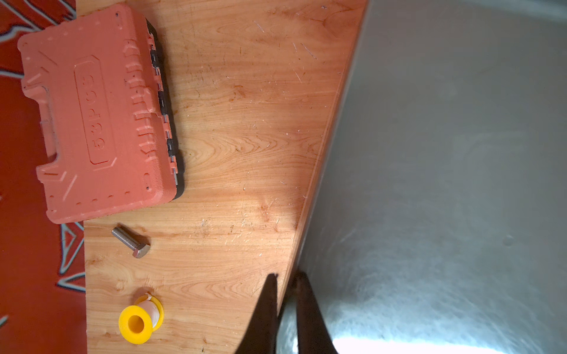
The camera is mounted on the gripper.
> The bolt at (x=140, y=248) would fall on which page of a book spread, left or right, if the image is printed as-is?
left
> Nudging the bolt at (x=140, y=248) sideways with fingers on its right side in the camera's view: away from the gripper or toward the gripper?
away from the gripper
